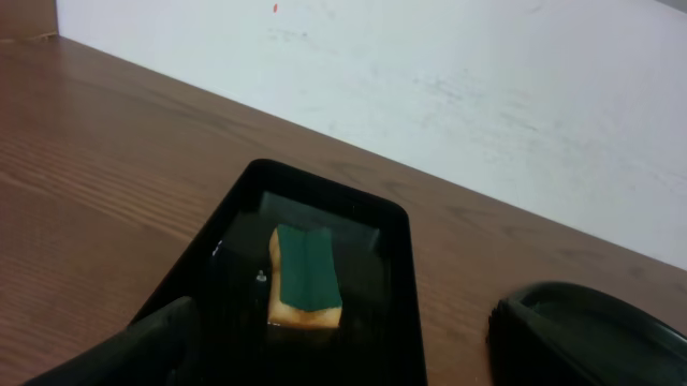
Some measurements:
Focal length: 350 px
- From the jaws, how far left or right is the green sponge in millimeters? Digits only. Positive means right.
= -26
- gripper pushed 80 mm where it points... still short of the green sponge?
= Yep.
